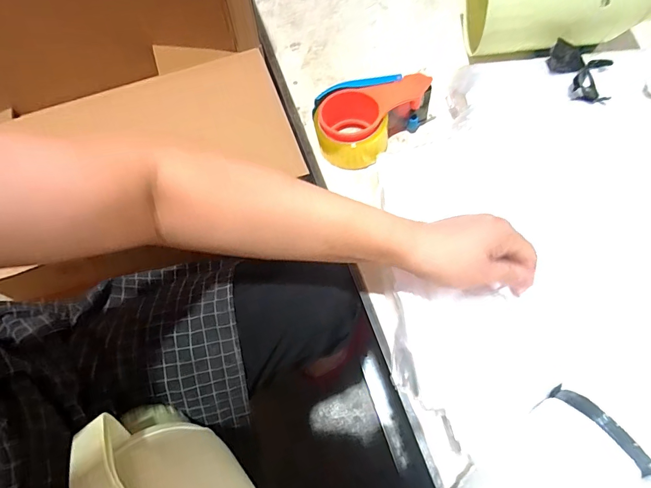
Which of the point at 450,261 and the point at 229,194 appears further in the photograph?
the point at 450,261

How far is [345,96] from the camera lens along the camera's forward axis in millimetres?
522

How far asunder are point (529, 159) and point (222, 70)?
1.489 feet

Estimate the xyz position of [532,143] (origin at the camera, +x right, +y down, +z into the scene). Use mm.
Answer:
(250, -122, 488)

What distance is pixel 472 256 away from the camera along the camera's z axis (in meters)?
0.346

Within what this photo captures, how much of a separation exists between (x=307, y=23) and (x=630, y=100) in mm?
483

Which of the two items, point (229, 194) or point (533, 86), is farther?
point (533, 86)

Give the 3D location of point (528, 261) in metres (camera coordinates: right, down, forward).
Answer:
(0.184, 0.016, 0.368)

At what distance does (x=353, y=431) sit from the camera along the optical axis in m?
0.967

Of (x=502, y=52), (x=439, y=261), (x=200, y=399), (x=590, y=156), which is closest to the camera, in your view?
(x=439, y=261)

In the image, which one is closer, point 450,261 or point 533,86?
point 450,261

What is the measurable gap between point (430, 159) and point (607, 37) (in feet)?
1.050

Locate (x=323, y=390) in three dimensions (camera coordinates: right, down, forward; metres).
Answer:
(-0.006, 0.356, 0.984)

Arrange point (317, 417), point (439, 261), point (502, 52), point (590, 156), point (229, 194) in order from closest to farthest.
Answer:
point (229, 194) → point (439, 261) → point (590, 156) → point (502, 52) → point (317, 417)

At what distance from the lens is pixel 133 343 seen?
16.41 inches

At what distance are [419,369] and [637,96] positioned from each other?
0.446m

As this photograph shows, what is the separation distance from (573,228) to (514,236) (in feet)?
0.513

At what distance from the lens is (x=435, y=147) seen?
0.492 m

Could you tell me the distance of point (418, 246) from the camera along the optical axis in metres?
0.342

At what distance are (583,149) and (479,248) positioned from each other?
256 millimetres

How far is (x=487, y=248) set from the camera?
34.8 centimetres

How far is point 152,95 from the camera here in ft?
2.059

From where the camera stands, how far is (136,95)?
2.042ft
